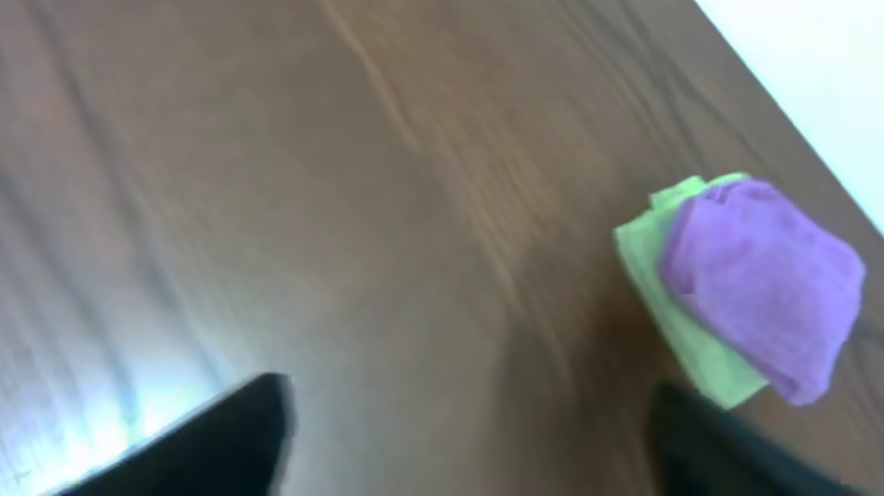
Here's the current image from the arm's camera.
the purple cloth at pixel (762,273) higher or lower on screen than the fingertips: higher
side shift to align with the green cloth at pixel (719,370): 19 cm right
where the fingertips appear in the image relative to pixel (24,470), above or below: above
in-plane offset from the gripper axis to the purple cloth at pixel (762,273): 20 cm right and 10 cm down
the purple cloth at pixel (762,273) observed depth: 32 cm
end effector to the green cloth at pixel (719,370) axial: 20 cm
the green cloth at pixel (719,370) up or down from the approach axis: down
